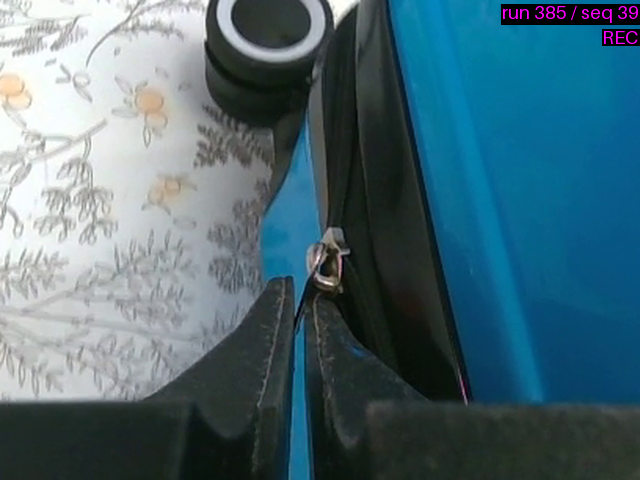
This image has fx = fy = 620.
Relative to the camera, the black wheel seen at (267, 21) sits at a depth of 25.6 centimetres.
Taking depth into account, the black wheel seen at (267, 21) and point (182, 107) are 5.7 centimetres apart.
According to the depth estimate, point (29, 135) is 24.7 centimetres from the camera.
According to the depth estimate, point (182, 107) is 28.0 centimetres from the camera.
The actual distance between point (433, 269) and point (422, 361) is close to 1.9 centimetres.
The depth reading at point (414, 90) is 14.0 centimetres.
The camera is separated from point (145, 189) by 25.8 centimetres.
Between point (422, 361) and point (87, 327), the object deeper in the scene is point (87, 327).
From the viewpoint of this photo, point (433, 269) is 13.0 centimetres away.
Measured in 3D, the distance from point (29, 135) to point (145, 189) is 5.1 centimetres.
